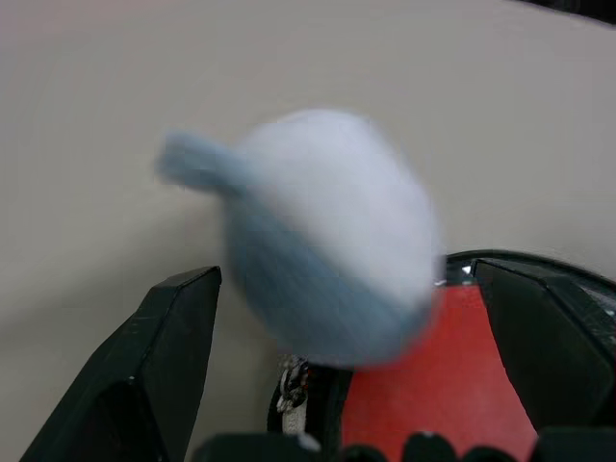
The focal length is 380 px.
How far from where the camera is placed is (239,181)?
94 millimetres

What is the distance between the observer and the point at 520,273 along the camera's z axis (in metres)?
0.09

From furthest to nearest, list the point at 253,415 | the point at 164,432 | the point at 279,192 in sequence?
1. the point at 253,415
2. the point at 279,192
3. the point at 164,432

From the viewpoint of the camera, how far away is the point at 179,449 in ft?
0.23

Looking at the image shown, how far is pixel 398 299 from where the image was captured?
3.83 inches

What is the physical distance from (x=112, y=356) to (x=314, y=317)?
47 mm

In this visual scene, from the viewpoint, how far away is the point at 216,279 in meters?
0.10

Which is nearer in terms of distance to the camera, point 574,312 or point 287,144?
point 574,312

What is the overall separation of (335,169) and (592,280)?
0.13 metres

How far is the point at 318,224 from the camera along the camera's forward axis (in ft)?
0.30

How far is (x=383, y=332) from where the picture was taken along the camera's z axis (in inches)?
3.77

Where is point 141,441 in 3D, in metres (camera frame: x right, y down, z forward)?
(-0.027, 0.034, 0.062)

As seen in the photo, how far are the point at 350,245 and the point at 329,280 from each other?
0.40 inches

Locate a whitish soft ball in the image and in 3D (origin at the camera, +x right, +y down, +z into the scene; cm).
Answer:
[327,231], at (0.5, -0.1, 9.3)

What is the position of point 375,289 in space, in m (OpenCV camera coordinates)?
(0.017, 0.013, 0.094)

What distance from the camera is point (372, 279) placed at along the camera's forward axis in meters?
0.09

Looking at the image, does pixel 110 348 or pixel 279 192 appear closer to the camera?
pixel 110 348
